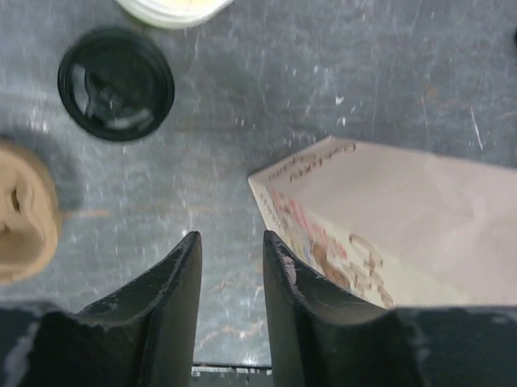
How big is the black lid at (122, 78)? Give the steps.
Actual size: about 9.4 cm
Edges: (78, 123), (155, 46)
Size in pixels = sqrt((155 - 78)^2 + (123 - 46)^2) = 109 px
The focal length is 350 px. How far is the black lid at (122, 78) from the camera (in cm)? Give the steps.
Distance from the camera = focal length * actual size / size in pixels = 350 * 9.4 / 109 = 30.2 cm
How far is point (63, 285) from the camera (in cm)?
34.8
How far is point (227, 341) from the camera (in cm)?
43.3
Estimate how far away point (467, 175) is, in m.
0.244
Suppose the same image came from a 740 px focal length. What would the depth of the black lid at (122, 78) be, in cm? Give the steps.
Distance from the camera = focal length * actual size / size in pixels = 740 * 9.4 / 109 = 63.8 cm
